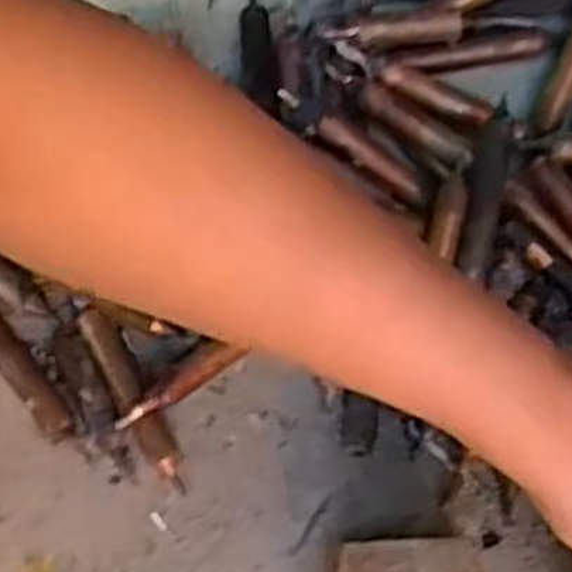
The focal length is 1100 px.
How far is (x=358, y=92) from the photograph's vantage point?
0.643m

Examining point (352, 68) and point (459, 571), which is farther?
point (352, 68)

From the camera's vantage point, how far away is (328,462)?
23.54 inches

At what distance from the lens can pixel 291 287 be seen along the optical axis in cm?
31.1

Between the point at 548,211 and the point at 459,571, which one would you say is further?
the point at 548,211

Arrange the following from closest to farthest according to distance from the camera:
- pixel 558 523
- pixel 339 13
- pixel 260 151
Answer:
pixel 260 151 → pixel 558 523 → pixel 339 13

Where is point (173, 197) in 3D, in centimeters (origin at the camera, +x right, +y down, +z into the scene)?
(-3.0, -2.3, 29.3)

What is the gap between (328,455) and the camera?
59.9 centimetres

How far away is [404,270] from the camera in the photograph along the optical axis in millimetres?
321

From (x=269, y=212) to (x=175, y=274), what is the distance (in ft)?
0.102

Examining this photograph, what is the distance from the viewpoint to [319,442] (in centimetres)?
60.3

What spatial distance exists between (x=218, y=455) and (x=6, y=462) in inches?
4.50

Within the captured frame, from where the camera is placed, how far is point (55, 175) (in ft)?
0.930

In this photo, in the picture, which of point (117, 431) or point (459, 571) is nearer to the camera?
point (459, 571)

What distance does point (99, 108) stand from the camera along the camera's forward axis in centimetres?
28.3

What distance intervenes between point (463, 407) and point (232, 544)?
28.3 centimetres

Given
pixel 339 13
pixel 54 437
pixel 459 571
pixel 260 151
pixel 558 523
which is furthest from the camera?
pixel 339 13

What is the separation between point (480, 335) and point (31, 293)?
1.144ft

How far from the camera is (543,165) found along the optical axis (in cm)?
62.8

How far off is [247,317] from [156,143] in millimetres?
59

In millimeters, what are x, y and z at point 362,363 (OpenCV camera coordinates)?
(23, 23, 328)

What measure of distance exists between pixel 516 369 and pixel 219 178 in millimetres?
109

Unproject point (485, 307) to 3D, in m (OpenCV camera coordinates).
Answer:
(0.060, 0.006, 0.335)
